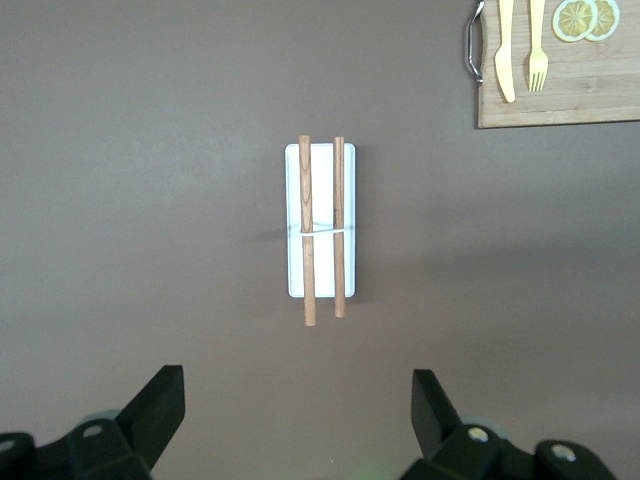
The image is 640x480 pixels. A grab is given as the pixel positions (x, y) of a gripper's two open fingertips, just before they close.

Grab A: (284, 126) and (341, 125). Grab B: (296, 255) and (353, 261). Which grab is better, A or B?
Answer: B

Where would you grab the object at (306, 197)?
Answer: [[294, 232], [350, 231]]

